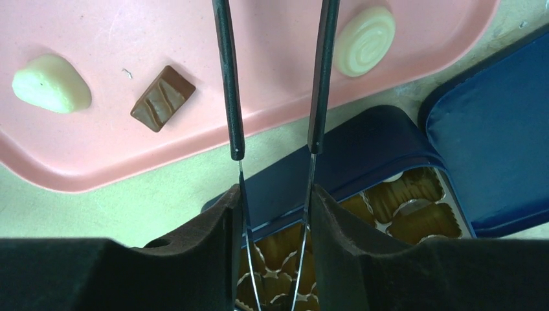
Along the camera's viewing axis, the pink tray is 19 cm out.
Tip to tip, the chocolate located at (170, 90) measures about 4 cm.
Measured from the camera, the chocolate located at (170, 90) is 15 cm away.
